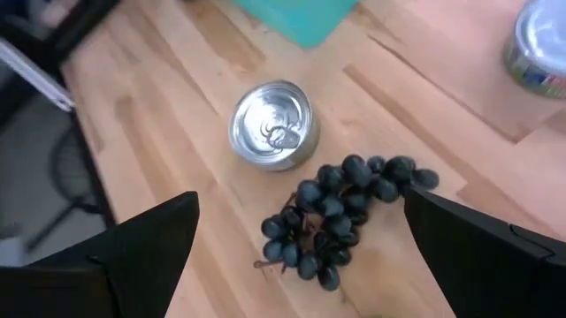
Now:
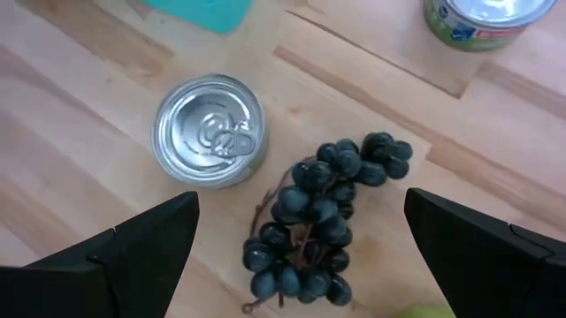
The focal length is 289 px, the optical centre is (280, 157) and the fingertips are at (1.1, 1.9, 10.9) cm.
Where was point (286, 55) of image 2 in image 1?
[353, 73]
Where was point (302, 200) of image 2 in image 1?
[315, 194]
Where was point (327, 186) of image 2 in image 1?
[342, 190]
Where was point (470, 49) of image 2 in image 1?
[549, 96]
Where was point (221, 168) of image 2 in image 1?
[269, 154]
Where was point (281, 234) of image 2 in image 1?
[297, 217]
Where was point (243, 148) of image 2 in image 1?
[289, 143]
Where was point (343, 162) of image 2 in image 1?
[355, 172]
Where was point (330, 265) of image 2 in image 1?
[330, 256]
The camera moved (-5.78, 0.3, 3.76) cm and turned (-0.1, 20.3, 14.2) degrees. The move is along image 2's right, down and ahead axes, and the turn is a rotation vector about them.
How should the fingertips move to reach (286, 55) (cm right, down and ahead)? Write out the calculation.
Match in image 1: (353, 73)
Lens distortion: small
Corrected for the turn = (353, 73) rotated by (0.1, -20.3, -14.2) degrees = (227, 71)
Shift in x = 227 - 286 = -59 px
Pixels from centre = 227 - 280 = -53 px
Depth = (focal length * move right - pixels from centre * move ahead) / shift = (289 * (-5.78) - (-53) * 3.76) / (-59) = (-1670.42 - (-199.28)) / (-59) = -1471.14 / (-59) = 24.9 cm
Right of the camera = (x - centre x) * depth / focal length = (286 - 280) * 24.9 / 289 = 0.5 cm
Down from the camera = (y - centre y) * depth / focal length = (55 - 157) * 24.9 / 289 = -8.8 cm
From the fingertips = (right, down, depth) - fingertips = (0.5, -8.8, 24.9) - (1.1, 1.9, 10.9) = (-0.6, -10.7, 14.0) cm
Is that point where the fingertips would close? no
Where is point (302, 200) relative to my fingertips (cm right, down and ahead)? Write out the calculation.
Match in image 1: (315, 194)
Lens distortion: small
Corrected for the turn = (315, 194) rotated by (0.1, -20.3, -14.2) degrees = (220, 197)
Shift in x = 220 - 302 = -82 px
Pixels from centre = 220 - 280 = -60 px
Depth = (focal length * move right - pixels from centre * move ahead) / shift = (289 * (-5.78) - (-60) * 3.76) / (-82) = (-1670.42 - (-225.6)) / (-82) = -1444.82 / (-82) = 17.6 cm
Right of the camera = (x - centre x) * depth / focal length = (302 - 280) * 17.6 / 289 = 1.3 cm
Down from the camera = (y - centre y) * depth / focal length = (200 - 157) * 17.6 / 289 = 2.6 cm
From the fingertips = (right, down, depth) - fingertips = (1.3, 2.6, 17.6) - (1.1, 1.9, 10.9) = (0.2, 0.7, 6.7) cm
Is that point where the fingertips would close? no
